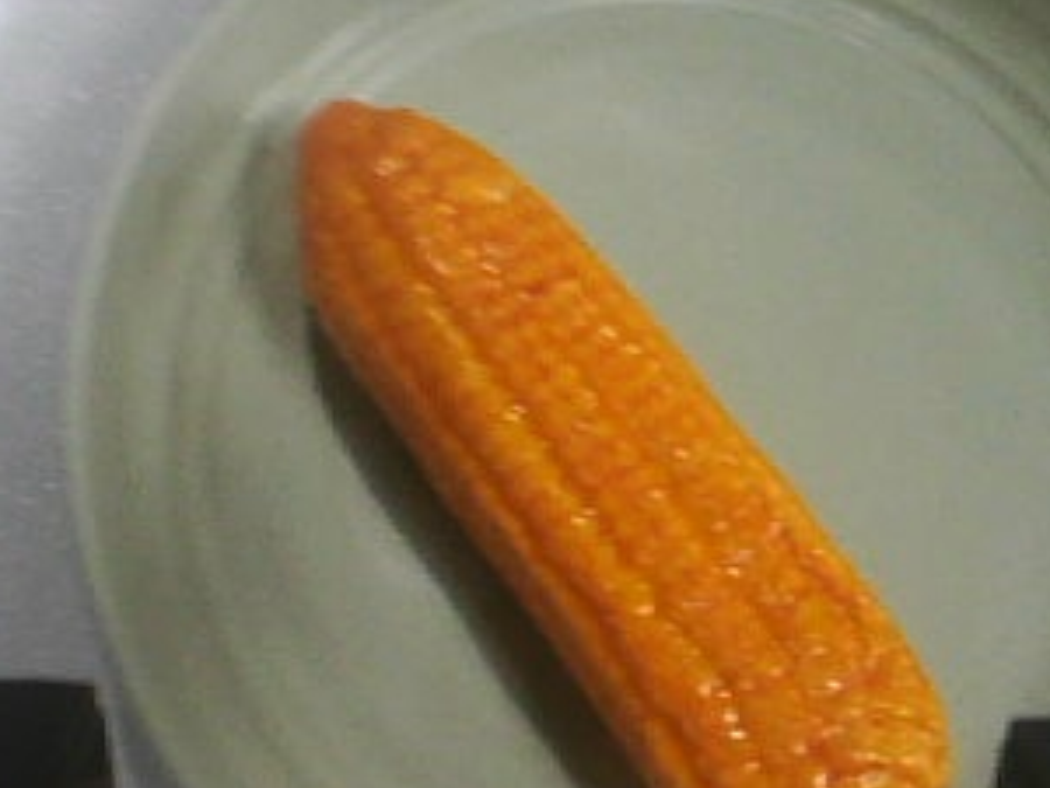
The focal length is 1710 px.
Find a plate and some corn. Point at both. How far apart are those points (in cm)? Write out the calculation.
Plate: at (964, 239), depth ≈ 29.6 cm
Corn: at (754, 677), depth ≈ 22.8 cm
Gap in the image plane ≈ 7.8 cm
Depth gap = 29.6 - 22.8 = 6.8 cm
Straight-line distance = sqrt(gap in the image plane^2 + depth gap^2) = sqrt(7.8^2 + 6.8^2) = 10.3 cm
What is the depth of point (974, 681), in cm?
27.5
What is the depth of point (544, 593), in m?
0.233
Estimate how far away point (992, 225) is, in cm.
29.7
